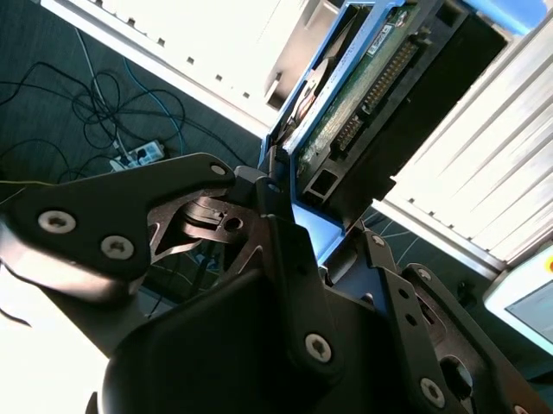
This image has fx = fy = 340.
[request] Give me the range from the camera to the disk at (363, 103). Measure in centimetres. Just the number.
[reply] 11.9
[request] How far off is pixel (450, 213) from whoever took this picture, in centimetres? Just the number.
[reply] 50.7
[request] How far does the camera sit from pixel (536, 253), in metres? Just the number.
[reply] 0.517
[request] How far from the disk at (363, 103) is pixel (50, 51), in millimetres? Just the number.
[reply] 1481
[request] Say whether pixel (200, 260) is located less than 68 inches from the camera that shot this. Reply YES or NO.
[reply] YES.
